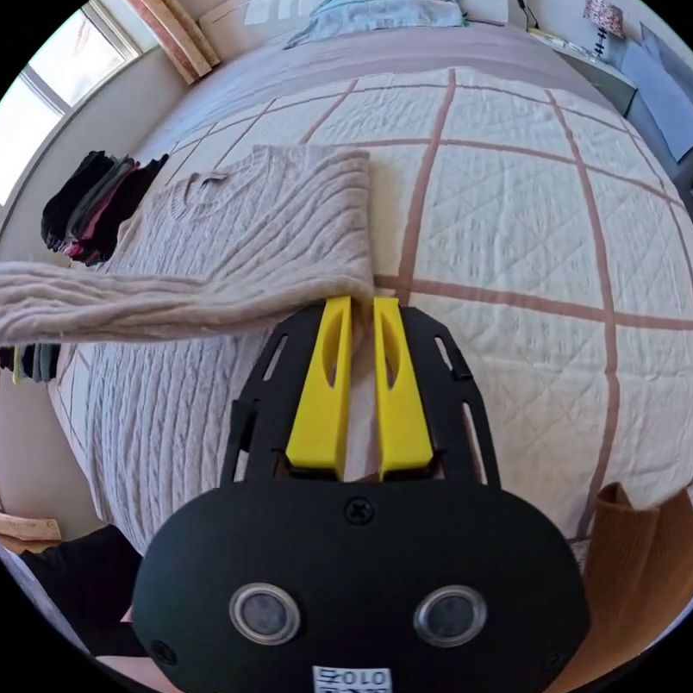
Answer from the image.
<question>How much distance separates the camera from the surface at (482,134)? Reply in plain English.</question>
<answer>I'd estimate 0.169 m.</answer>
<question>How much distance separates the camera from the surface at (290,427)? Reply in plain English.</question>
<answer>I'd estimate 0.070 m.</answer>
<question>How much distance separates the camera from the surface at (234,210)? Reply in plain English.</question>
<answer>I'd estimate 0.235 m.</answer>
<question>How much distance separates the camera from the surface at (481,277)? Reply in plain English.</question>
<answer>I'd estimate 0.148 m.</answer>
